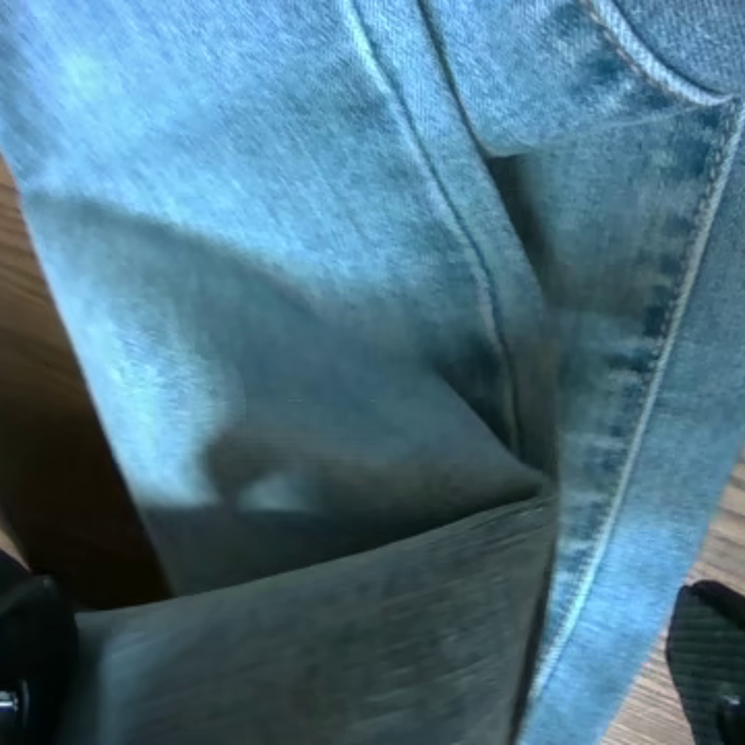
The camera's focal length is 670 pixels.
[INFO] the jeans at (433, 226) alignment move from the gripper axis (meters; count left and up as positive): -0.013, 0.039
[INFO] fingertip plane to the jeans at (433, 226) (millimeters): 71
